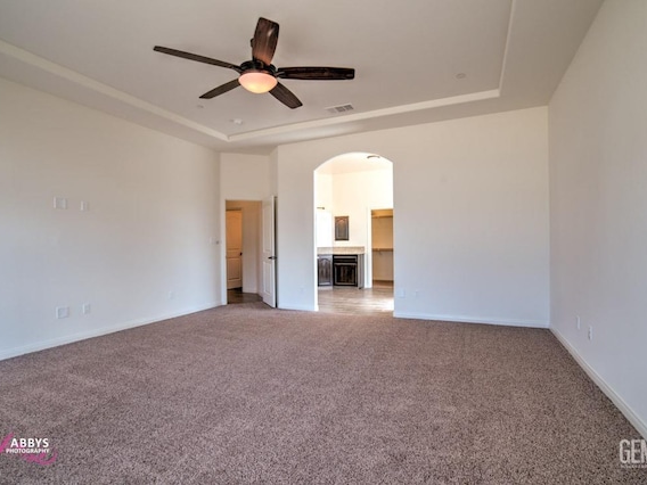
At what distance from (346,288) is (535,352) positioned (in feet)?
17.4

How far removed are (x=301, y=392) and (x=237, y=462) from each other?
916mm

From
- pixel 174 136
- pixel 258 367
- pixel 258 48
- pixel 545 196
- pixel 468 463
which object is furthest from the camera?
pixel 174 136

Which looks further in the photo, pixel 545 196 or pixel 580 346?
pixel 545 196

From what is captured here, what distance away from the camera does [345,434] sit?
2095mm

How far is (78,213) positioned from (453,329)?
198 inches

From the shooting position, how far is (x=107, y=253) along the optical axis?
4.58 m

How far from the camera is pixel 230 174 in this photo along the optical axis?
6.67 m

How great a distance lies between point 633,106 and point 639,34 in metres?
0.41

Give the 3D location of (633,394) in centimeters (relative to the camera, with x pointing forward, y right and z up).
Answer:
(220, 194, -95)

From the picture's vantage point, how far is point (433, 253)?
5166 mm

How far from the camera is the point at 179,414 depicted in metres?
2.33

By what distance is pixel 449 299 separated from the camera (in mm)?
5096

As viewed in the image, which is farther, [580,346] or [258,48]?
[580,346]

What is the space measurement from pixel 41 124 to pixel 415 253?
5048mm

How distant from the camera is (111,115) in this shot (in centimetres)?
459

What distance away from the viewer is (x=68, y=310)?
13.5 feet

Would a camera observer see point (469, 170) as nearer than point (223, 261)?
Yes

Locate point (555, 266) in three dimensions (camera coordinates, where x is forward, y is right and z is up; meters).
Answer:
(4.28, 2.83, -0.30)

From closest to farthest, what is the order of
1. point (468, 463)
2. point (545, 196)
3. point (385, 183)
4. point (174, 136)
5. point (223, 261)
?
point (468, 463), point (545, 196), point (174, 136), point (223, 261), point (385, 183)

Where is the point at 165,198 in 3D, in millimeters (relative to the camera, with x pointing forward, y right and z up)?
(5468, -2539, 703)

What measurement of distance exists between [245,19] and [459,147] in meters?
3.43

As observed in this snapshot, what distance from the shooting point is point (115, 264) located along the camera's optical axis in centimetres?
469
